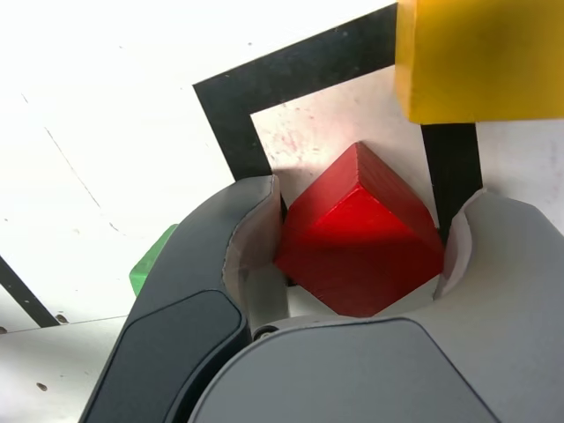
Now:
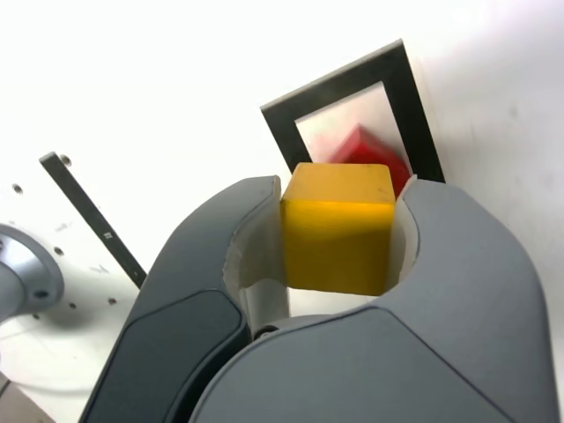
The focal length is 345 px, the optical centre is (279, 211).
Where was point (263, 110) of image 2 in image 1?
[199, 90]
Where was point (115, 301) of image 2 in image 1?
[4, 332]
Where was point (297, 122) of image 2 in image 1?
[255, 117]
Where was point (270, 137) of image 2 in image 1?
[211, 137]
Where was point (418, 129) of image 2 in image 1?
[459, 155]
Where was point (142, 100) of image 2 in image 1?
[1, 53]
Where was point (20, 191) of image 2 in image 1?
out of view
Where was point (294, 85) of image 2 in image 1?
[253, 53]
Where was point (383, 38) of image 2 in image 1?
out of view
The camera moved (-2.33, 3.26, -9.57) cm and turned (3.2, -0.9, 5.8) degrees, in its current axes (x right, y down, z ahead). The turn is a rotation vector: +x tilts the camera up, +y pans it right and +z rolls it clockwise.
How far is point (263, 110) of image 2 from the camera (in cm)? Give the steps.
Same point in image 1: (199, 90)
Lens distortion: small
Corrected for the turn = (199, 90) rotated by (-3.2, 0.9, -5.8) degrees = (195, 120)
Parallax in x = 195 - 263 = -68 px
Pixels from centre = 195 - 279 = -84 px
Depth = (focal length * move right - pixels from centre * move ahead) / parallax = (345 * (-2.33) - (-84) * (-9.57)) / (-68) = (-803.85 - 803.88) / (-68) = -1607.73 / (-68) = 23.6 cm
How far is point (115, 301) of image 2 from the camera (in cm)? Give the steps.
Same point in image 1: (4, 332)
Lens distortion: small
Corrected for the turn = (4, 332) rotated by (-3.2, 0.9, -5.8) degrees = (21, 380)
Parallax in x = 21 - 115 = -94 px
Pixels from centre = 21 - 279 = -258 px
Depth = (focal length * move right - pixels from centre * move ahead) / parallax = (345 * (-2.33) - (-258) * (-9.57)) / (-94) = (-803.85 - 2469.06) / (-94) = -3272.91 / (-94) = 34.8 cm
